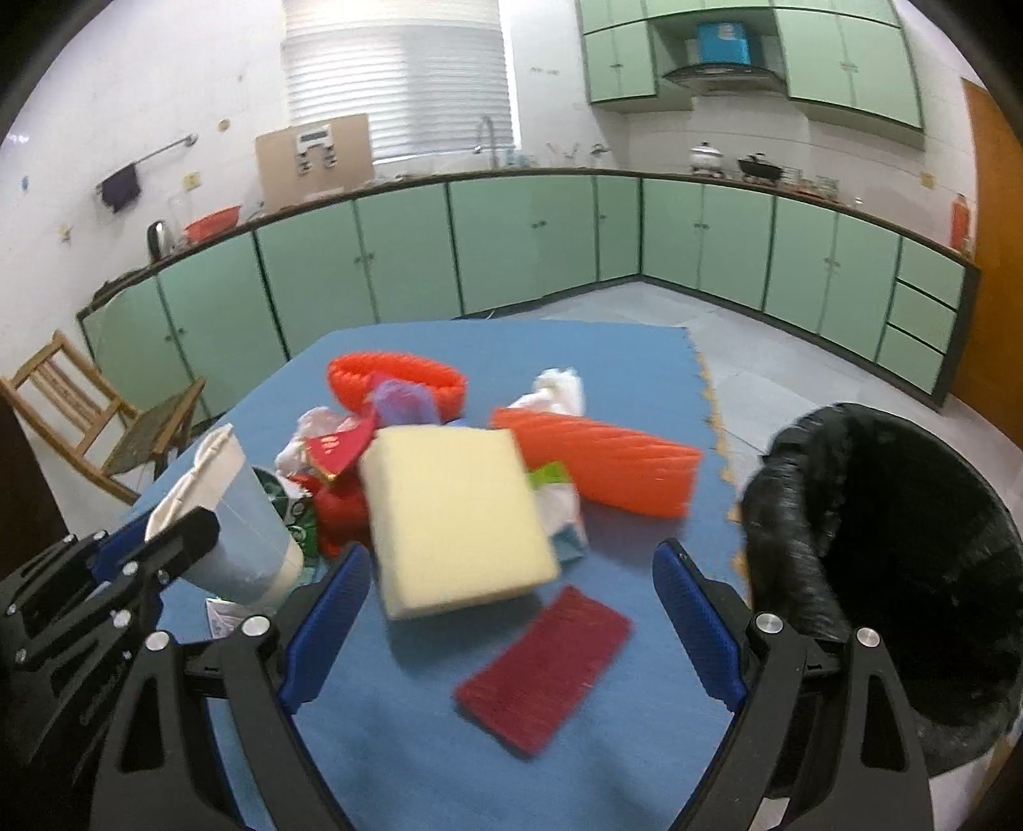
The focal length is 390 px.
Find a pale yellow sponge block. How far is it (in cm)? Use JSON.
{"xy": [460, 535], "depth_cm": 18.5}
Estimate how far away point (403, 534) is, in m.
0.177
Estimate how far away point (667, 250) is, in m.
2.137
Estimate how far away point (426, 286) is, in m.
1.673
